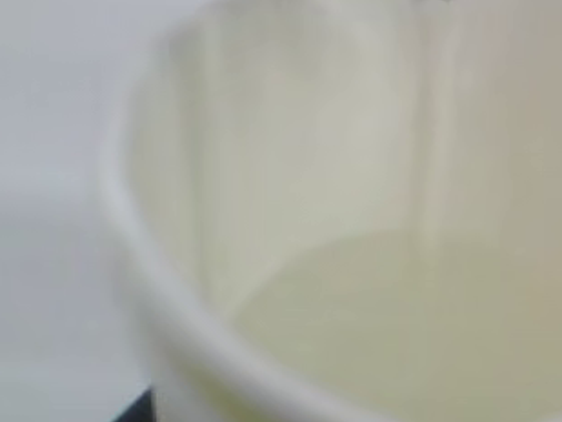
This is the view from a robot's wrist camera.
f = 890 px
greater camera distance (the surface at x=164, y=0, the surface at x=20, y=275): the surface at x=164, y=0
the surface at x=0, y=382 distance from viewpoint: 25 cm
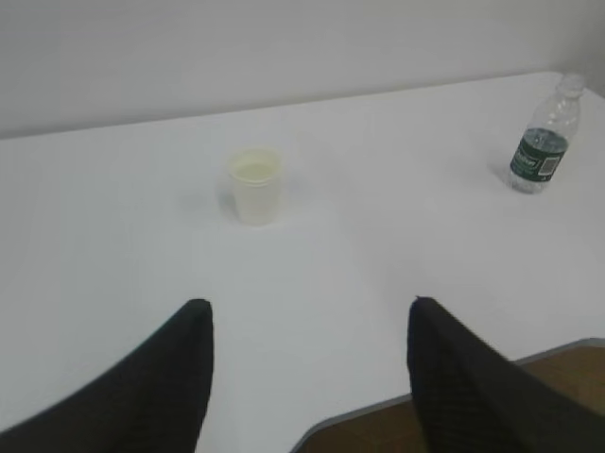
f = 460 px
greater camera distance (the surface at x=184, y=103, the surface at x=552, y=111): the surface at x=184, y=103
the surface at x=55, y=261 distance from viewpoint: 56 cm
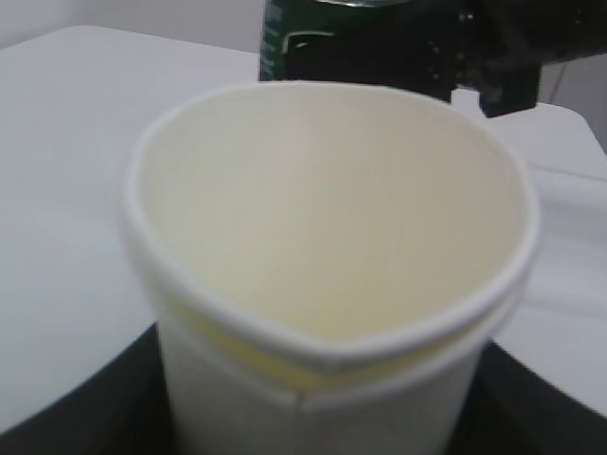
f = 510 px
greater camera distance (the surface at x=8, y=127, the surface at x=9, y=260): the surface at x=8, y=127
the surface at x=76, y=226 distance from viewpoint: 29 cm
